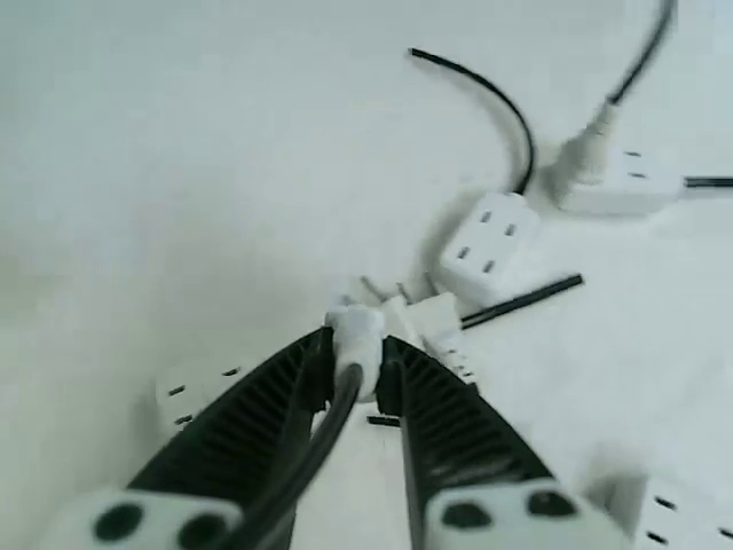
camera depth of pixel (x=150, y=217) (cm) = 26.5
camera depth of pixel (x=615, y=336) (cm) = 22.6
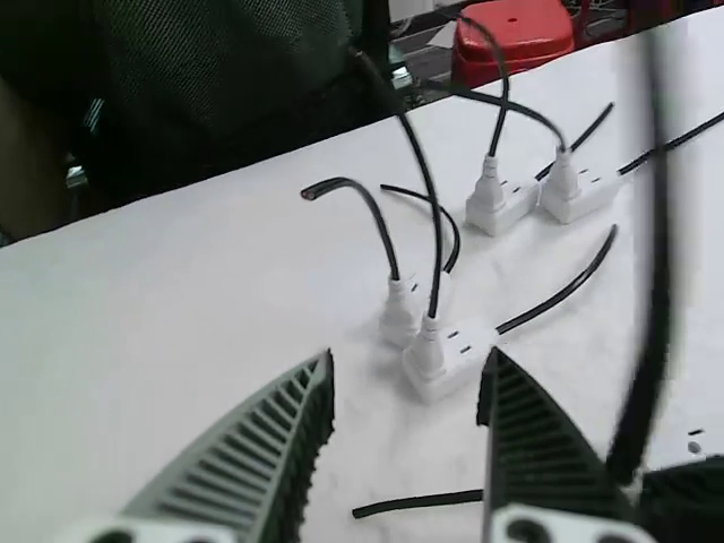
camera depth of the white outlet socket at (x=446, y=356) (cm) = 26.4
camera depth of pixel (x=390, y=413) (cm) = 25.7
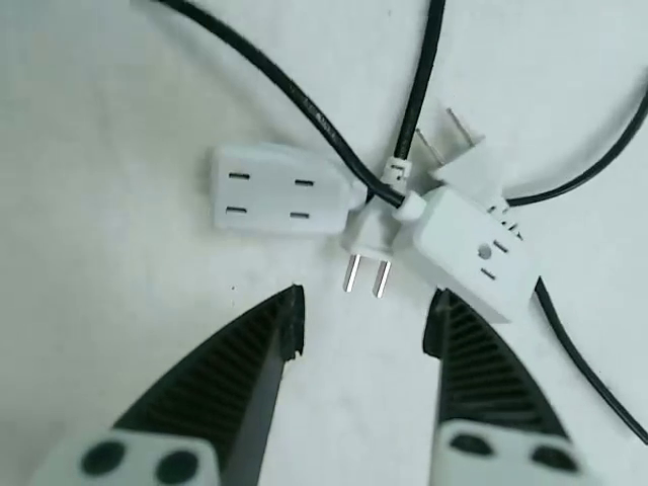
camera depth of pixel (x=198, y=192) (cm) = 17.8
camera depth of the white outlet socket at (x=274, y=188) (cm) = 16.2
